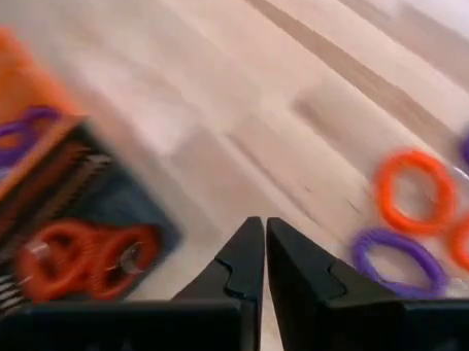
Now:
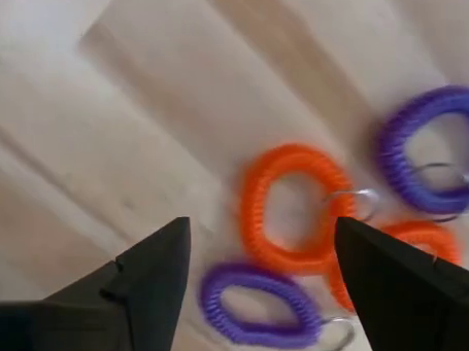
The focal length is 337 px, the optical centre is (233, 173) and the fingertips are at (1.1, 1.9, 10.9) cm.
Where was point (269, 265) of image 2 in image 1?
[399, 230]
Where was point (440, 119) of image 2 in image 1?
out of view
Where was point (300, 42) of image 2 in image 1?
[405, 102]
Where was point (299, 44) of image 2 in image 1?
[405, 103]
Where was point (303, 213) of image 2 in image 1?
[420, 196]
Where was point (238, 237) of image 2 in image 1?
[376, 211]
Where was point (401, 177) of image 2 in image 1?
out of view
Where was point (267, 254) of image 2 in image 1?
[397, 219]
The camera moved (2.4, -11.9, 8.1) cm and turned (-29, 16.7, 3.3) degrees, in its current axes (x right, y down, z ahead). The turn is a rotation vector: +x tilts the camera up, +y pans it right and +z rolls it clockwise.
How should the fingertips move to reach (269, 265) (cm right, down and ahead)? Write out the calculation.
Match in image 1: (399, 230)
Lens distortion: small
Without the rotation = (399, 230) rotated by (29, -16.7, -3.3) degrees = (291, 49)
Shift in y = 49 − 265 = -216 px
Pixels from centre = 49 − 173 = -124 px
Depth = (focal length × move down − pixels from centre × move ahead) / shift = (337 × (-11.9) − (-124) × 8.1) / (-216) = (-4010.3 − (-1004.4)) / (-216) = -3005.9 / (-216) = 13.9 cm
Right of the camera = (x − centre x) × depth / focal length = (269 − 233) × 13.9 / 337 = 1.5 cm
Down from the camera = (y − centre y) × depth / focal length = (265 − 173) × 13.9 / 337 = 3.8 cm
From the fingertips = (right, down, depth) − fingertips = (1.5, 3.8, 13.9) − (1.1, 1.9, 10.9) = (0.4, 1.9, 3.0) cm
Between the fingers? no
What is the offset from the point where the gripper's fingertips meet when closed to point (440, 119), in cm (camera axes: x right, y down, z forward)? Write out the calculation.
Match in image 1: out of view, so can't triangulate
Depth by eye ≈ 12.6 cm
Right of the camera = (x − centre x) × depth / focal length = (440 − 233) × 12.6 / 337 = 7.7 cm
Down from the camera = (y − centre y) × depth / focal length = (119 − 173) × 12.6 / 337 = -2.0 cm
From the fingertips = (right, down, depth) − fingertips = (7.7, -2.0, 12.6) − (1.1, 1.9, 10.9) = (6.6, -3.9, 1.7) cm
Between the fingers? no
